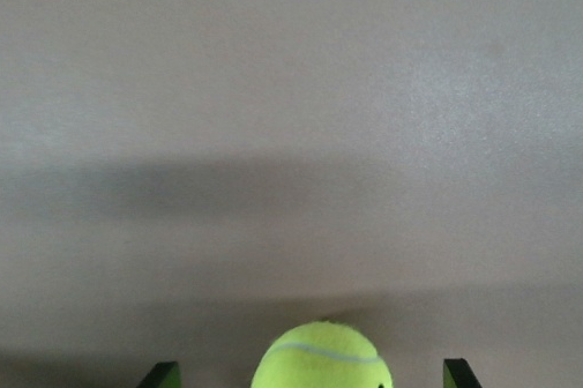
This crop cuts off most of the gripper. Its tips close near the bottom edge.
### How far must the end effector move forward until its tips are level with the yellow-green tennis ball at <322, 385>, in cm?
Roughly 2.3 centimeters

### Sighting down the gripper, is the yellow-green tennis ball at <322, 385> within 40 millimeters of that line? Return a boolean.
True

